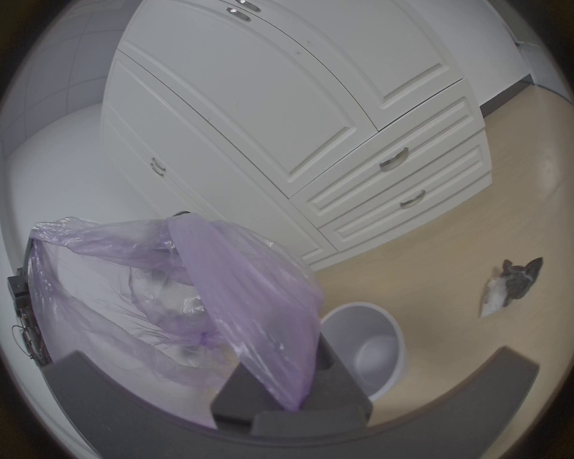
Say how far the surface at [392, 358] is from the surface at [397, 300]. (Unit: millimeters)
198 millimeters
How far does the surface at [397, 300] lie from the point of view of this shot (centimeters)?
44.6 centimeters
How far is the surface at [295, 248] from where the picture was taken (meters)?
0.786 meters
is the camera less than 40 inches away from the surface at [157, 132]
yes
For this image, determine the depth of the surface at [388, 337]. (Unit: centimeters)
36.7 centimeters
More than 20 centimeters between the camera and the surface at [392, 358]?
yes
